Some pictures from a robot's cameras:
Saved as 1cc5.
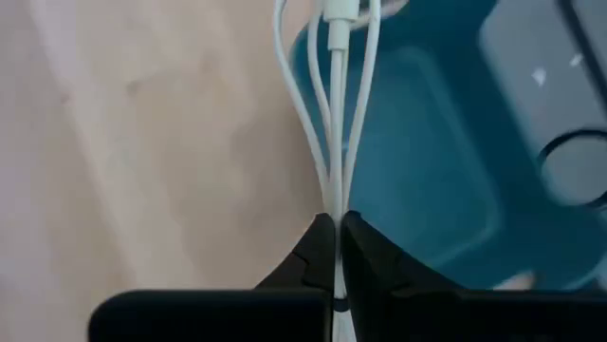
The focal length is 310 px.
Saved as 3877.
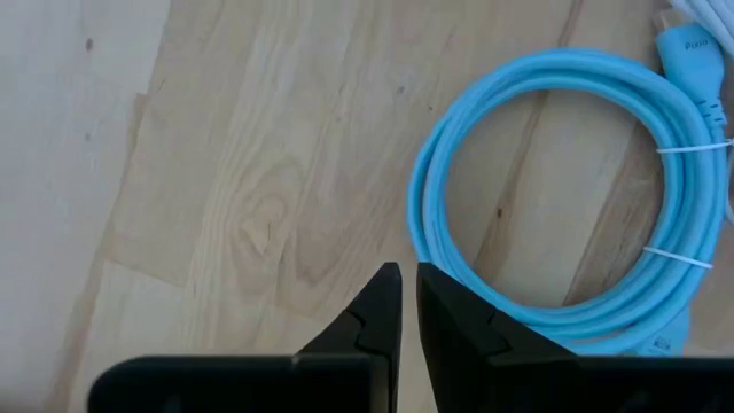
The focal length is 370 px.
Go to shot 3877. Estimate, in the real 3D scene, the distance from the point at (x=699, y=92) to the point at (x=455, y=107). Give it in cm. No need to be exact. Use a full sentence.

The point at (x=699, y=92) and the point at (x=455, y=107) sit about 10 centimeters from each other.

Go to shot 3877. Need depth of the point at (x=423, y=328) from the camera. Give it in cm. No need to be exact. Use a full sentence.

From the lens, the point at (x=423, y=328) is about 9 centimeters away.

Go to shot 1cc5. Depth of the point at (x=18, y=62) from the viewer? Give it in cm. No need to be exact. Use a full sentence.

The distance between the camera and the point at (x=18, y=62) comes out to 24 centimeters.

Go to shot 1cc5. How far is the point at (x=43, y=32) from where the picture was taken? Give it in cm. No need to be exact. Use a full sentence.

Relative to the camera, the point at (x=43, y=32) sits at a depth of 24 centimeters.

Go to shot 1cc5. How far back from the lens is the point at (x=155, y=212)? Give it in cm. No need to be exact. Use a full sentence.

Along the camera's viewing axis, the point at (x=155, y=212) is 24 centimeters out.

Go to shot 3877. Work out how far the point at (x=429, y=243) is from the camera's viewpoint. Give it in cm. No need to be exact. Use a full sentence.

Relative to the camera, the point at (x=429, y=243) sits at a depth of 17 centimeters.

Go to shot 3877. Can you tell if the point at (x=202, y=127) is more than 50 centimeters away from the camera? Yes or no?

no

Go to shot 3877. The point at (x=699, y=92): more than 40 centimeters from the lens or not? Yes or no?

no

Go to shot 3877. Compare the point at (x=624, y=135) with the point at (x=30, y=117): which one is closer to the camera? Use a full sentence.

Of the point at (x=624, y=135) and the point at (x=30, y=117), the lower depth value goes to the point at (x=624, y=135).

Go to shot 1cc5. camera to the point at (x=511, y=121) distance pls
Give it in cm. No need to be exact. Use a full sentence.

The distance between the camera and the point at (x=511, y=121) comes out to 22 centimeters.

